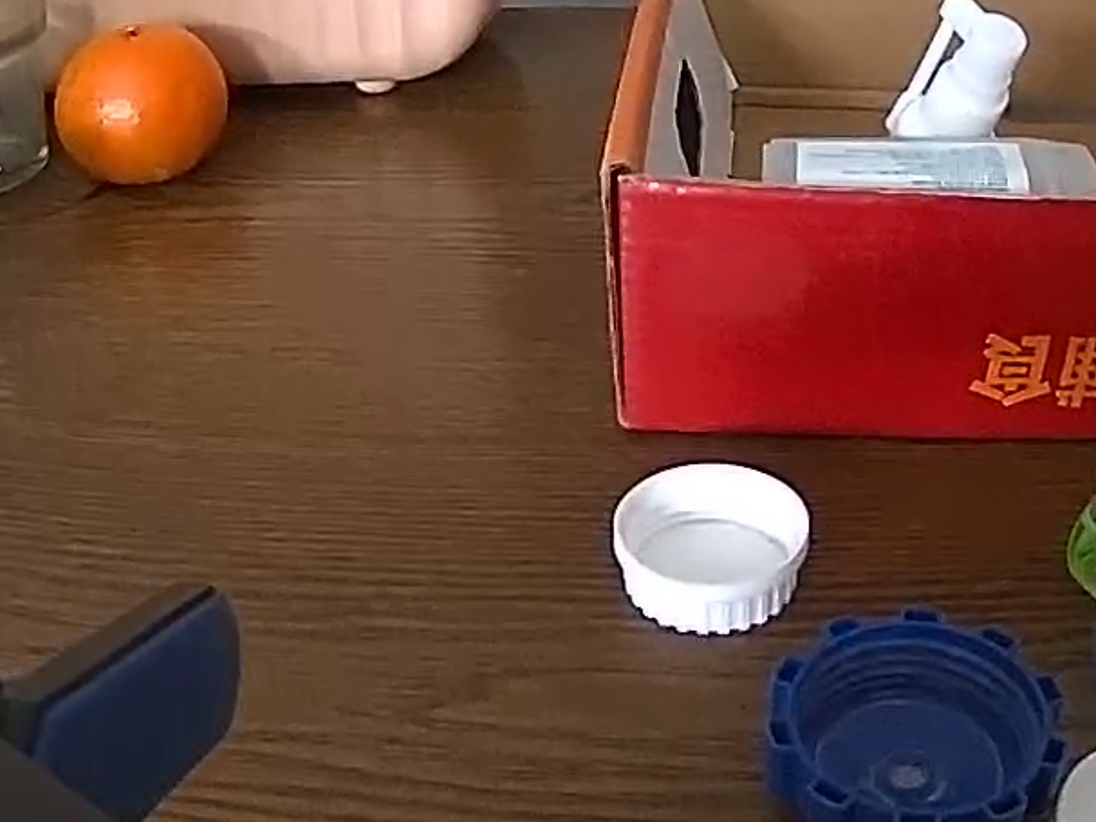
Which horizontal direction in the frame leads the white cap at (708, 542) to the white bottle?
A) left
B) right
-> B) right
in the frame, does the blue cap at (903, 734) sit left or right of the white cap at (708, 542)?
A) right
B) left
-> A) right
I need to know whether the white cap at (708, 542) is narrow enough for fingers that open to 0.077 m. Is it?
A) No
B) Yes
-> B) Yes
